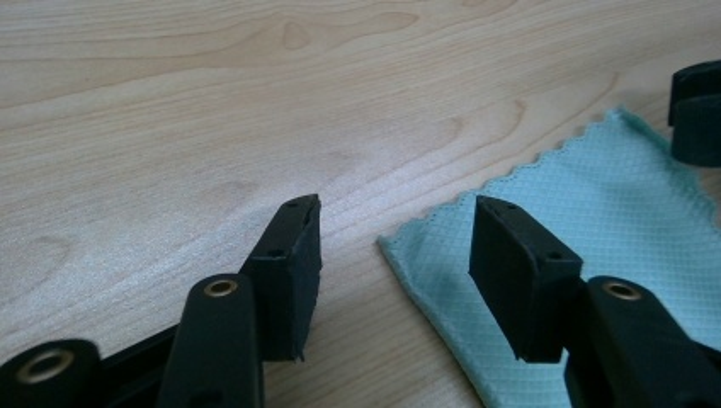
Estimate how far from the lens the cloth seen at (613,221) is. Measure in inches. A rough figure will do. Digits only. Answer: 6
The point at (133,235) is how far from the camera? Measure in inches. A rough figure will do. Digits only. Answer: 4
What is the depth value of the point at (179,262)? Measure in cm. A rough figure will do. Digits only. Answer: 10
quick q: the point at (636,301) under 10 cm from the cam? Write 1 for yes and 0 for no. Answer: 1
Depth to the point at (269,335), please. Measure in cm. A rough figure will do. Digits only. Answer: 7
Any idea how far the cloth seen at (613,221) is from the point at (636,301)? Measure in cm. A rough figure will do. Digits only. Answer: 9
